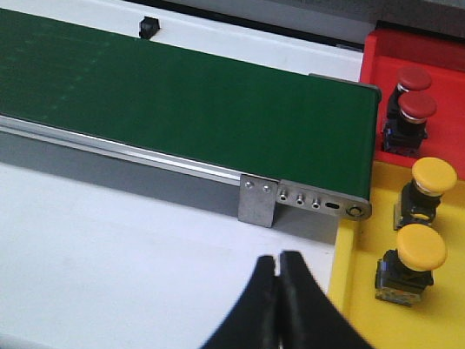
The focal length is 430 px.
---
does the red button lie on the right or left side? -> Right
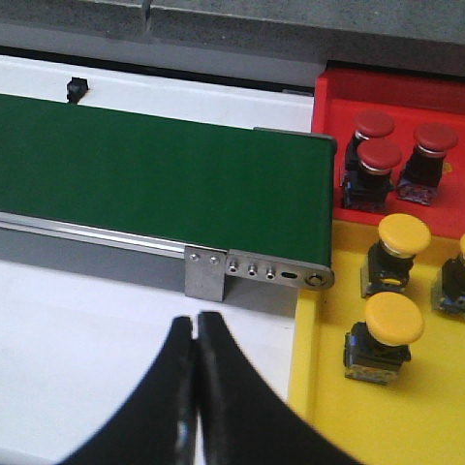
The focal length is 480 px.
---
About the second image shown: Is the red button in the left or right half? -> Right
